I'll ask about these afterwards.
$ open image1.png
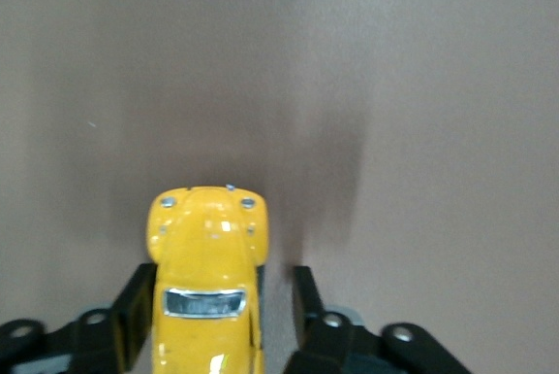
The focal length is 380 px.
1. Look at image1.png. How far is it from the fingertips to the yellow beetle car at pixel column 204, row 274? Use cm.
Approximately 4.6 centimetres.
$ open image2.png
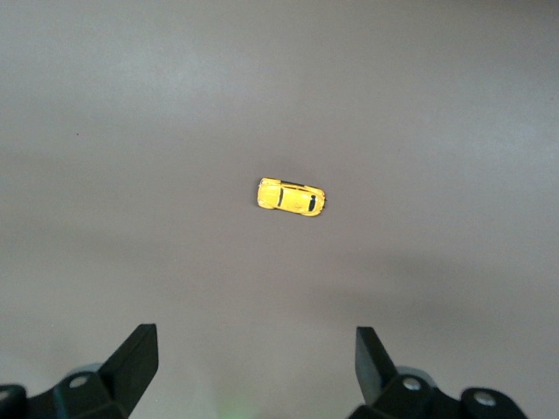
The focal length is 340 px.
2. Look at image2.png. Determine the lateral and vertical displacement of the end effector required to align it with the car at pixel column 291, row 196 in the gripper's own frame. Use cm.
The offset is 2.9 centimetres to the right and 4.0 centimetres up.
